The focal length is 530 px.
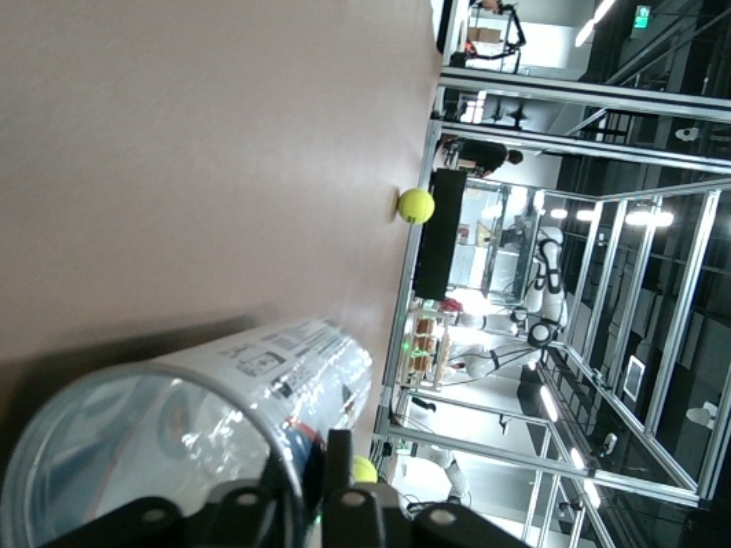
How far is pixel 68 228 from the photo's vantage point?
5.49 inches

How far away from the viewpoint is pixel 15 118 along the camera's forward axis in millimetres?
117

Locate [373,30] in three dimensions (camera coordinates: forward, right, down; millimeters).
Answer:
(486, 7, -222)

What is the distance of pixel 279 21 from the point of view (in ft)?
0.861

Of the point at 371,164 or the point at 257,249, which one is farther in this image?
the point at 371,164

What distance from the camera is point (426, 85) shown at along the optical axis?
113.4 centimetres

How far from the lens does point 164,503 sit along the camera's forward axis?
11.1 cm

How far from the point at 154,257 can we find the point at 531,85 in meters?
1.280

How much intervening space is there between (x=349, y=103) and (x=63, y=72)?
1.121 feet

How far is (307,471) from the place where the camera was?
0.454ft

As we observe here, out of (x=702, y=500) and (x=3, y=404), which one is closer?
(x=3, y=404)

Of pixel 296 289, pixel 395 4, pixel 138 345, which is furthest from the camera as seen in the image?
pixel 395 4

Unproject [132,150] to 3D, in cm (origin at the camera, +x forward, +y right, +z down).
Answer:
(16.2, -7.2, -3.8)

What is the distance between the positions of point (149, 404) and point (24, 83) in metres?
0.106

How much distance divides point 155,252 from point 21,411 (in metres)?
0.070

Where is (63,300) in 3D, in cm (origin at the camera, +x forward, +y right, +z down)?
(14.3, -8.3, 0.7)

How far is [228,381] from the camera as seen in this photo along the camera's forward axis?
5.36 inches

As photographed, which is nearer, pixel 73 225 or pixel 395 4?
pixel 73 225

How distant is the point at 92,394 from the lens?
0.146 metres

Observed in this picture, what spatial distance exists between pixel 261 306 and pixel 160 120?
6.29 inches

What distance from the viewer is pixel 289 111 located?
30.1 cm

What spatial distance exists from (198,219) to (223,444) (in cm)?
9.0

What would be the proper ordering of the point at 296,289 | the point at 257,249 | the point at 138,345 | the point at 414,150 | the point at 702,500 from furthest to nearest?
the point at 702,500 → the point at 414,150 → the point at 296,289 → the point at 257,249 → the point at 138,345
